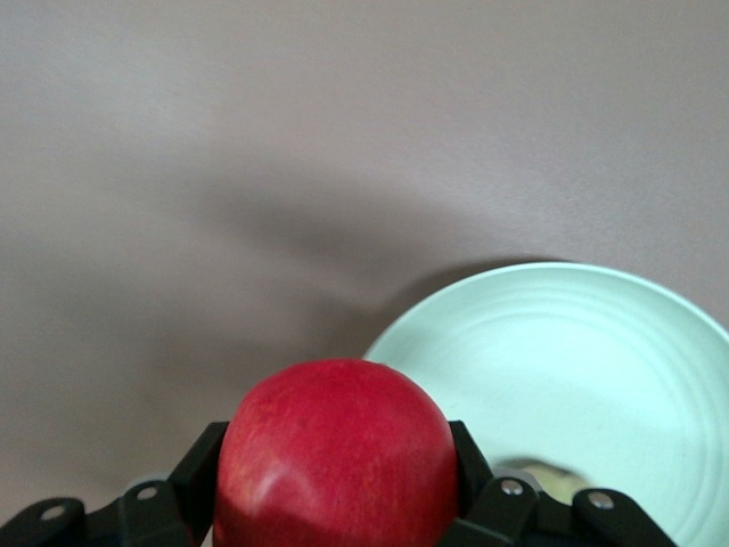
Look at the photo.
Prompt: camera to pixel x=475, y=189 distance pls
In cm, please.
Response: 24.4 centimeters

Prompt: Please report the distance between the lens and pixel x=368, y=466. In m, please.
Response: 0.115 meters

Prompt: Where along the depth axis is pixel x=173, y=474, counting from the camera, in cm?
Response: 12.0 centimeters

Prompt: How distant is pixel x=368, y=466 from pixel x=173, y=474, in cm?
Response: 5.4 centimeters

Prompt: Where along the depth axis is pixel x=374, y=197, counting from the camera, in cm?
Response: 25.3 centimeters

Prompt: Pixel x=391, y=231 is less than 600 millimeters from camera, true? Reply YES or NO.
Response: YES

